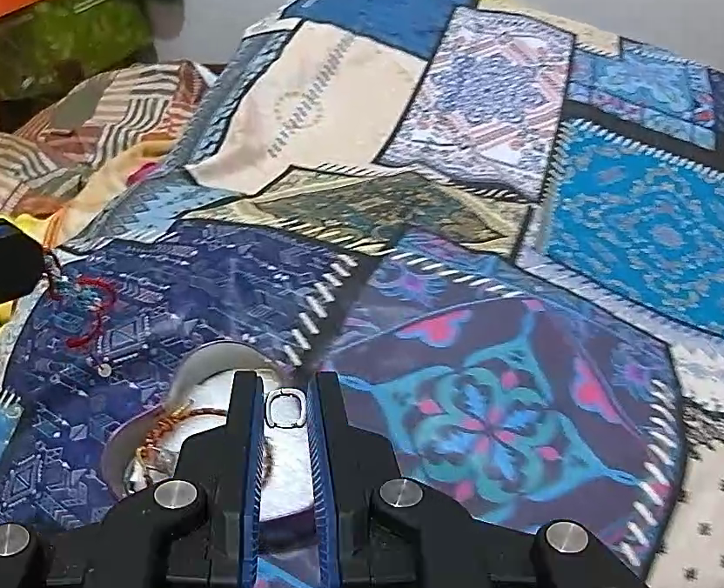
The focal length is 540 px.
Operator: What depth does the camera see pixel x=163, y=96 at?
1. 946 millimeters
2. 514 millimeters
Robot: 1. 946 millimeters
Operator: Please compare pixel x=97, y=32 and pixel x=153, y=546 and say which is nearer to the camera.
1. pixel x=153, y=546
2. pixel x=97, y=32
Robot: 1. pixel x=153, y=546
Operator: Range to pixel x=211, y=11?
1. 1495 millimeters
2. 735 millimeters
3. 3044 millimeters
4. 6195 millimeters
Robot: 1. 1495 millimeters
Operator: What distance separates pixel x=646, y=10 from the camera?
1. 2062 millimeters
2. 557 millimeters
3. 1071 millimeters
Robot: 3. 1071 millimeters
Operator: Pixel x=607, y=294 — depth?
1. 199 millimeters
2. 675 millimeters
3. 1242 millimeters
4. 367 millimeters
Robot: 4. 367 millimeters
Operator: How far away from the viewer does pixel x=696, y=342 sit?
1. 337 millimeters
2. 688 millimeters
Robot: 1. 337 millimeters
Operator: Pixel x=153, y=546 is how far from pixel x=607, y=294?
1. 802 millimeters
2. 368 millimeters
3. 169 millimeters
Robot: 2. 368 millimeters
